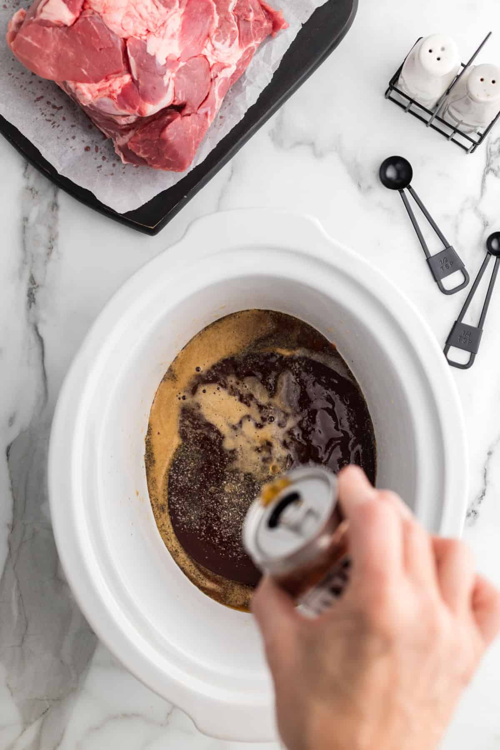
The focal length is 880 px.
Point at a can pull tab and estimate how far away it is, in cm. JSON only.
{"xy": [292, 514], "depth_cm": 44.2}
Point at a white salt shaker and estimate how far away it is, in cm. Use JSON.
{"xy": [430, 70], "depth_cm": 72.5}
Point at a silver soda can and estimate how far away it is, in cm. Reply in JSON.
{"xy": [301, 537], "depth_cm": 43.4}
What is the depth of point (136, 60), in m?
0.70
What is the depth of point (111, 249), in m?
0.78
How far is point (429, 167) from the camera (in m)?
0.80
